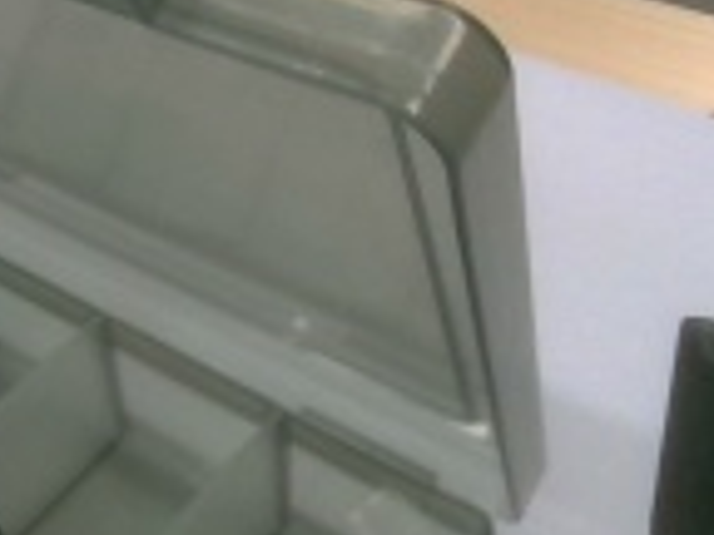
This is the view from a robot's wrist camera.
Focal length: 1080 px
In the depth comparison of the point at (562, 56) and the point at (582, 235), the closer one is the point at (582, 235).
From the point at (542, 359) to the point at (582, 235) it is 51 mm.
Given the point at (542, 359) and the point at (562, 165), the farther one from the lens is the point at (562, 165).
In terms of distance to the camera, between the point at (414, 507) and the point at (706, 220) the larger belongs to the point at (706, 220).
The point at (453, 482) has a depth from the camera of 215 mm.
